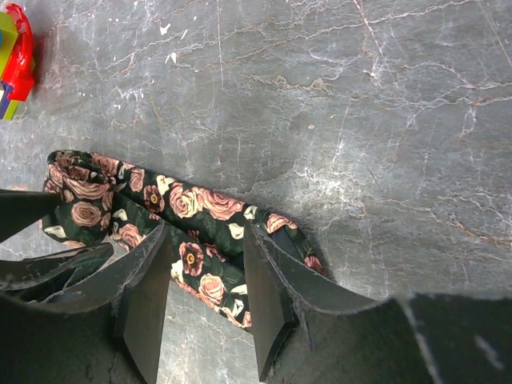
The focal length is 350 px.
To line the gripper up with the fabric @ (118, 198), it needs to move 7.3 centimetres to the left.
Ignoring sideways offset, the fabric @ (118, 198) is ahead of the fingertips along the tool axis by 9.4 centimetres.
